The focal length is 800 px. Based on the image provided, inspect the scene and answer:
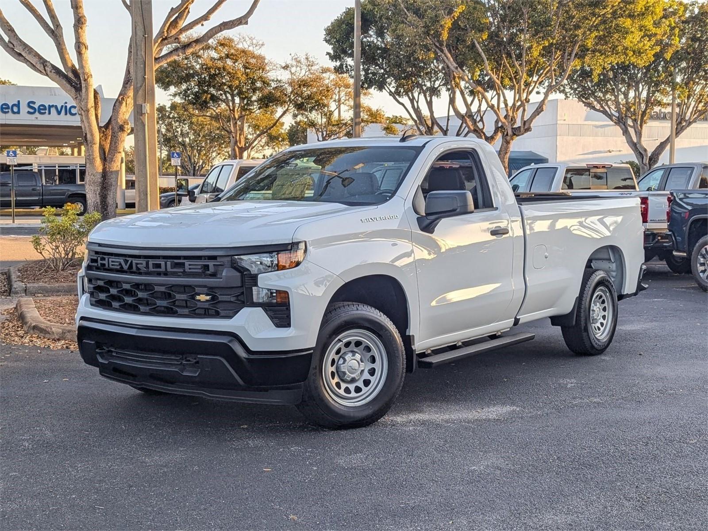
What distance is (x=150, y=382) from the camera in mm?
5121

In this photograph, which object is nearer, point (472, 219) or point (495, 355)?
point (472, 219)

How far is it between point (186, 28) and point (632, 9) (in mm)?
16039

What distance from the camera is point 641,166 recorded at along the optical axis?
37.1 metres

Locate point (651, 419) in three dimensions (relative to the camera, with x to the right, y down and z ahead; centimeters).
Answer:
(208, 107, 556)

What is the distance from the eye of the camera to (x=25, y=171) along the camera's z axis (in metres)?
39.0

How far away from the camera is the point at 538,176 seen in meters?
16.0

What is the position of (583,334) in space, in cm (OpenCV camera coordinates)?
(215, 65, 745)

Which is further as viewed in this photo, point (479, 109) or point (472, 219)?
point (479, 109)

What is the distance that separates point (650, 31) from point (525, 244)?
22.6 m

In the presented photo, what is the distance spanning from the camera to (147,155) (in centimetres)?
1066

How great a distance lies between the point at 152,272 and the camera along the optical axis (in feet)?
16.4

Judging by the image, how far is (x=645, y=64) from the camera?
92.2 feet

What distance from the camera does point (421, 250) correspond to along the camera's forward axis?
5.66 m

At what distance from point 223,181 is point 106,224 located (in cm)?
1290

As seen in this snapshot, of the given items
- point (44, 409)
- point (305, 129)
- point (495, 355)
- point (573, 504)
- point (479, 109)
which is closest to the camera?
point (573, 504)

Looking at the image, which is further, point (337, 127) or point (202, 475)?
point (337, 127)

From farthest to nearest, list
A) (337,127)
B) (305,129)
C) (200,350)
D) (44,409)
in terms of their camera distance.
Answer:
1. (305,129)
2. (337,127)
3. (44,409)
4. (200,350)

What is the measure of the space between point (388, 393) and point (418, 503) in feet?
4.40

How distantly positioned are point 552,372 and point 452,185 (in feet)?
6.45

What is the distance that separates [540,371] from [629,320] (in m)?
3.11

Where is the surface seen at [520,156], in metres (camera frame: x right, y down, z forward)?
(9.73, -6.35, 46.50)

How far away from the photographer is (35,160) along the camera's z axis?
3903cm
